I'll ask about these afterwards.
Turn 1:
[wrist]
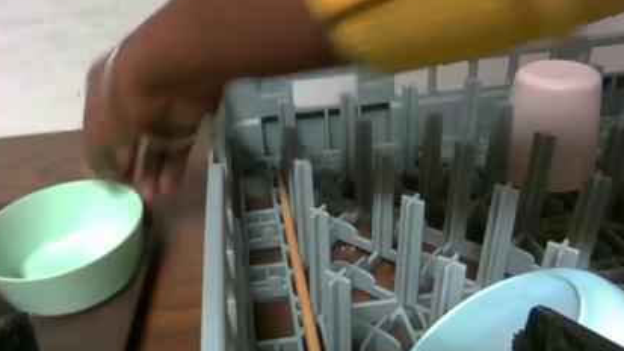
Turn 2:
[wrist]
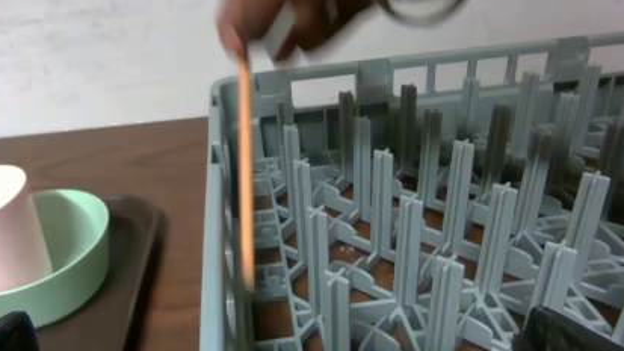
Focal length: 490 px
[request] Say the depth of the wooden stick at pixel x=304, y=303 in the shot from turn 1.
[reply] 312 millimetres
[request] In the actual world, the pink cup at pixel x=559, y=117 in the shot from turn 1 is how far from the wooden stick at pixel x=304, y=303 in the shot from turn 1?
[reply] 224 millimetres
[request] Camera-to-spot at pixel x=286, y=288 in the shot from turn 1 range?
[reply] 339 millimetres
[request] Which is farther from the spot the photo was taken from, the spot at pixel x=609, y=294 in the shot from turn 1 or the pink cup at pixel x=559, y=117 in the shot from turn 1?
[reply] the pink cup at pixel x=559, y=117 in the shot from turn 1
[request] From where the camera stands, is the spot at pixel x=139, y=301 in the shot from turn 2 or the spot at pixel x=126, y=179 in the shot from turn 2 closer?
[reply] the spot at pixel x=139, y=301 in the shot from turn 2
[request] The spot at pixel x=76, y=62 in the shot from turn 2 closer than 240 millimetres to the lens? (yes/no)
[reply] no
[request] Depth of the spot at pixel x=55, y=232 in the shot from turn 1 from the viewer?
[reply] 387 millimetres
